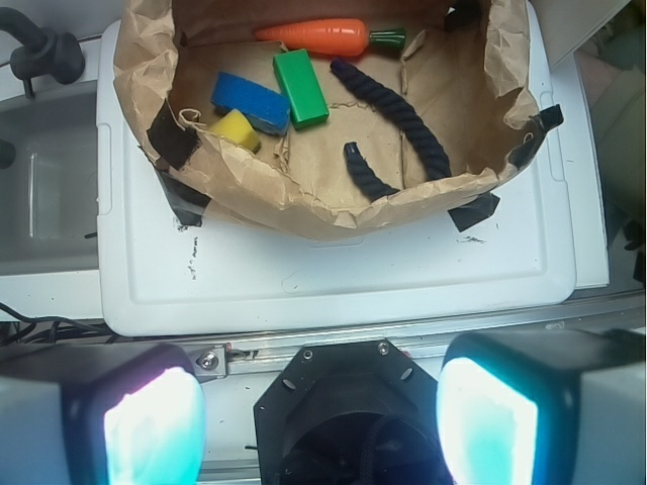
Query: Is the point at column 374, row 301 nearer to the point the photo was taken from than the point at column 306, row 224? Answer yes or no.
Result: no
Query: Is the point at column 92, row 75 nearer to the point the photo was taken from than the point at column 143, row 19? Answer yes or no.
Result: no
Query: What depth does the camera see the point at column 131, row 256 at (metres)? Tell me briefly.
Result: Looks like 0.287 metres.
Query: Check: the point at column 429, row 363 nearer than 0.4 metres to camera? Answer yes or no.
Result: yes
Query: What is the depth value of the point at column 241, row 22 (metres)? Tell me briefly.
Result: About 0.280 metres from the camera.
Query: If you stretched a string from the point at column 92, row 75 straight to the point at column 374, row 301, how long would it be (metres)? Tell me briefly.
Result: It comes to 0.350 metres.
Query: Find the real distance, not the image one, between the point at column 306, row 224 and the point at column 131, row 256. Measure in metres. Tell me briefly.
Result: Roughly 0.191 metres.
